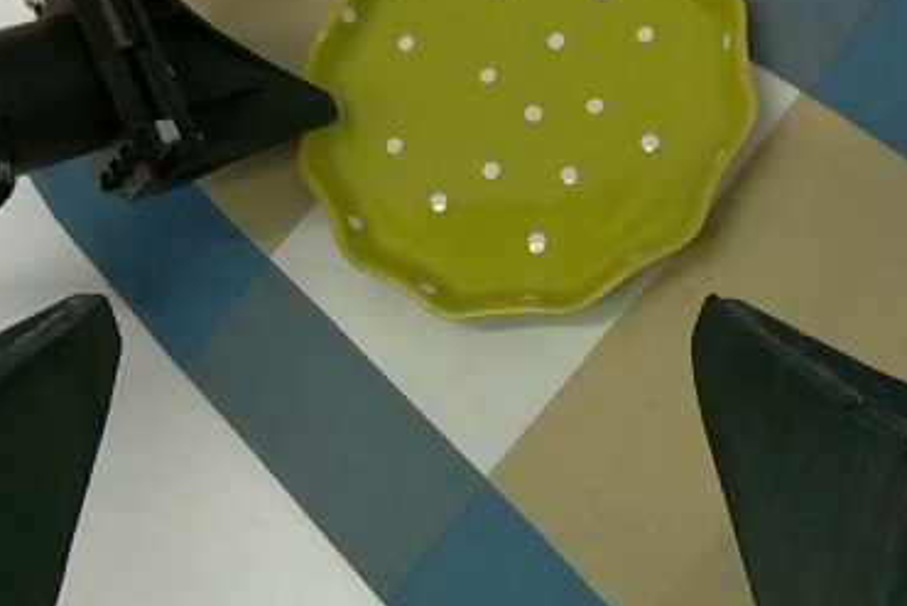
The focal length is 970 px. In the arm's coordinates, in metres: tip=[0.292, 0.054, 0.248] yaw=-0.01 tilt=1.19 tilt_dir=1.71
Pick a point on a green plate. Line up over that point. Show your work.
Green plate: pixel (535, 62)
Where the gripper would land: (641, 408)
Gap right in the image: about -0.033 m
Gap up in the image: about 0.147 m
Image right, in the arm's axes = (cos(yaw), sin(yaw)) = (cos(-0.01), sin(-0.01)) = (1.000, -0.010)
Image up, in the arm's axes = (-sin(yaw), cos(yaw)) = (0.010, 1.000)
Move = gap right * image right + gap up * image up = -0.033 * (1.000, -0.010) + 0.147 * (0.010, 1.000) = (-0.032, 0.147) m
New position = tip + move = (0.292, 0.054) + (-0.032, 0.147) = (0.260, 0.201) m
Length of the move = sqrt((-0.032)^2 + 0.147^2) = 0.150 m
Lined up before moving (within 0.02 m)? 0.150 >= 0.02, so no
